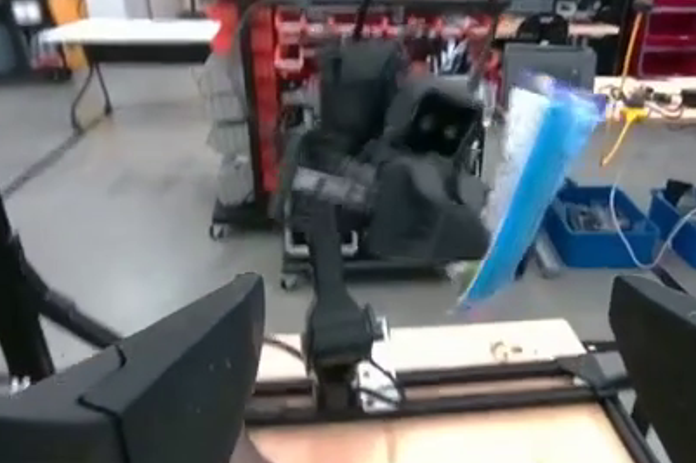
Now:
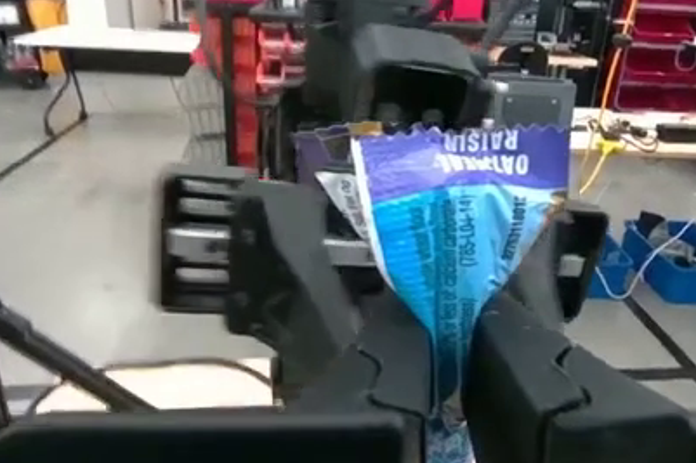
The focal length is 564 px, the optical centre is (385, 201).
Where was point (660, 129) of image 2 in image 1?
[685, 94]
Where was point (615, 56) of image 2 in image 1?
[636, 22]
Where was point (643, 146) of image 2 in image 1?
[667, 113]
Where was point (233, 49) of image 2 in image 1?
[250, 34]
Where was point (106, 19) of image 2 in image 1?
[125, 11]
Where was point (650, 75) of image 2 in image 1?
[673, 40]
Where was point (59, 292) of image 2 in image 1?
[96, 280]
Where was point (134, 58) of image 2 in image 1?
[154, 48]
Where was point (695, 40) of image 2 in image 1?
out of view
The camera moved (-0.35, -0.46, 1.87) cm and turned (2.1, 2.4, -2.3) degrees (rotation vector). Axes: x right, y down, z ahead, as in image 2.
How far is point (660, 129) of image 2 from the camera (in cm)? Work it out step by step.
In image 1: (685, 94)
Lens distortion: small
With the camera's turn undone = (685, 94) rotated by (-2.1, -2.4, 2.3) degrees = (657, 129)
Disparity in x = 657 − 660 = -3 px, too small to triangulate
Estimated depth ≈ 248.2 cm
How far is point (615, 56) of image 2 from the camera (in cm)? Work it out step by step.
In image 1: (636, 22)
Lens distortion: small
With the camera's turn undone = (636, 22) rotated by (-2.1, -2.4, 2.3) degrees = (612, 57)
Disparity in x = 612 − 615 = -3 px, too small to triangulate
Estimated depth ≈ 435.4 cm
